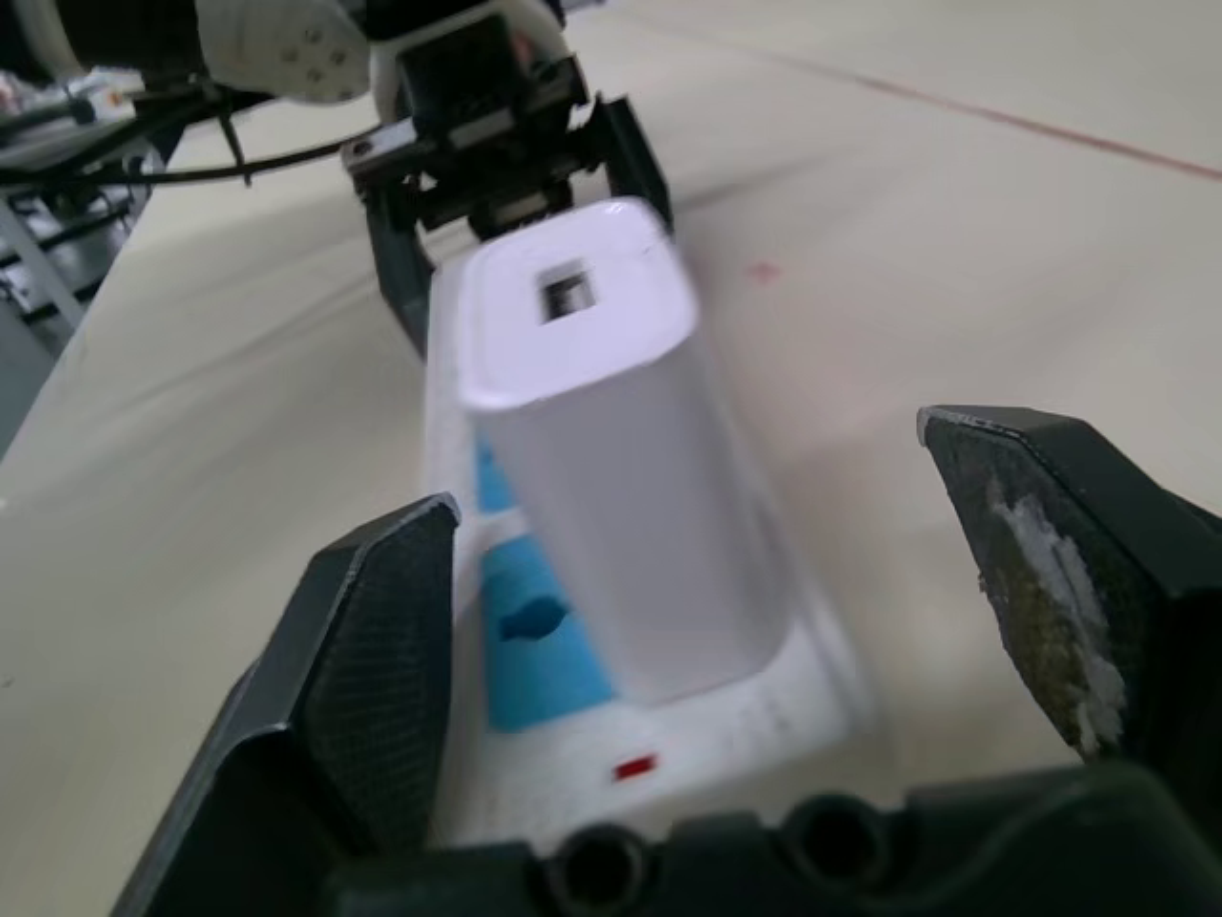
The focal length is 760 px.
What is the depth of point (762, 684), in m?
0.090
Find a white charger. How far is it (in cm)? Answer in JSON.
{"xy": [621, 461], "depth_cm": 7.5}
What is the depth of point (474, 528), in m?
0.119
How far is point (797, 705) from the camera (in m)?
0.087
